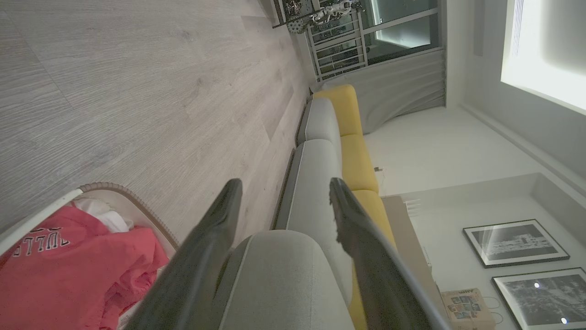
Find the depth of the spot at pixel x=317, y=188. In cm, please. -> 131.0 centimeters
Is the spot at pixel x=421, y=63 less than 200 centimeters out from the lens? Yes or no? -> no
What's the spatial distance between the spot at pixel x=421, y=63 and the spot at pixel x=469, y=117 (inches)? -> 41.8 inches
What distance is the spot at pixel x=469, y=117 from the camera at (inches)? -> 127.1 inches
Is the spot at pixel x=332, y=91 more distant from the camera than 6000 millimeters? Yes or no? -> no
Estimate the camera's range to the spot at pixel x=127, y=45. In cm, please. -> 56.8 centimeters
